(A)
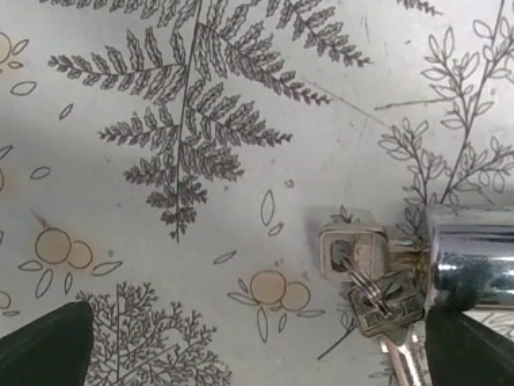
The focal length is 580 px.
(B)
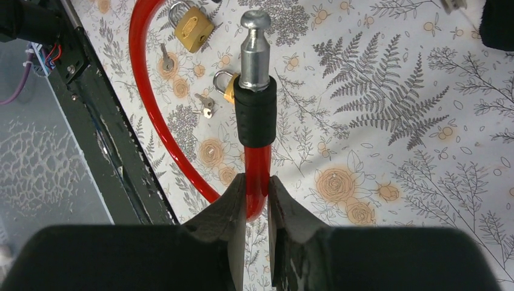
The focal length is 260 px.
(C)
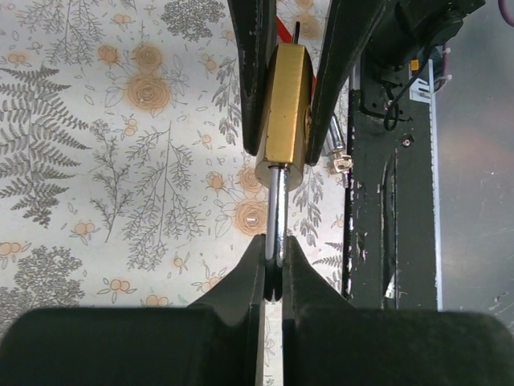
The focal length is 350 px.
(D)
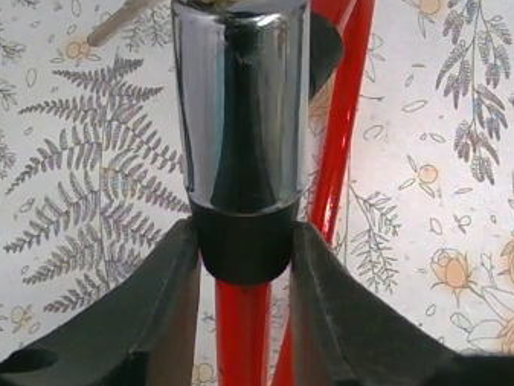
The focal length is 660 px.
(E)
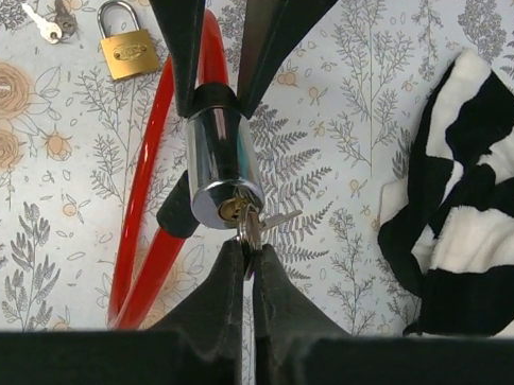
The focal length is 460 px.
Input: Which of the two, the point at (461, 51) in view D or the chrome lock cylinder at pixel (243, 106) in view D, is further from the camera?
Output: the point at (461, 51) in view D
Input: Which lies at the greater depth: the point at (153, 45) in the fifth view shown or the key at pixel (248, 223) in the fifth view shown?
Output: the point at (153, 45) in the fifth view shown
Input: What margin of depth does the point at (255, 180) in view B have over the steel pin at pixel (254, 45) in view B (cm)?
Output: about 4.5 centimetres
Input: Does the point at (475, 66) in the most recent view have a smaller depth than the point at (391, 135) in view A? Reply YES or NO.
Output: NO
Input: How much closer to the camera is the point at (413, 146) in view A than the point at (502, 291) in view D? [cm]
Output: 16.9 centimetres
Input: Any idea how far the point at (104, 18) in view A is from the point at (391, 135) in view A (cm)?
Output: about 7.4 centimetres
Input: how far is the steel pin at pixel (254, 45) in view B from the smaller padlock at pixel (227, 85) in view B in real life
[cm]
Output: about 27.1 centimetres
